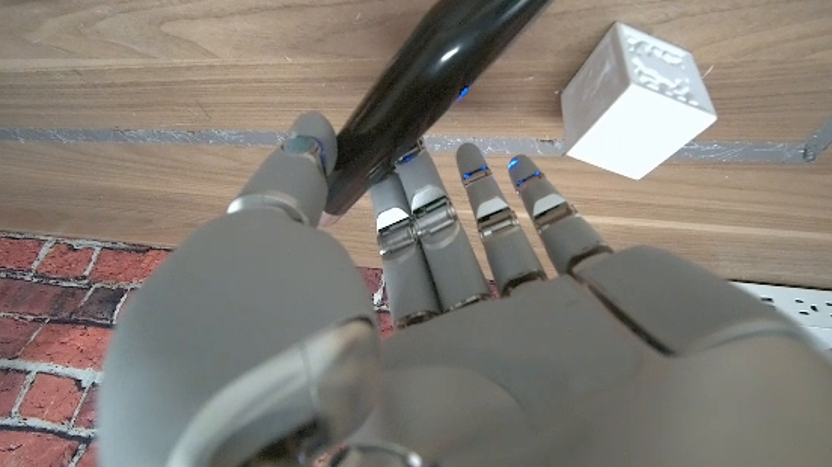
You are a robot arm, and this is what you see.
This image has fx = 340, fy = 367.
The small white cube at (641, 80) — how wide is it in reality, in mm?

72 mm

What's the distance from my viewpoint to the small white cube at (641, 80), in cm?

17.8 cm

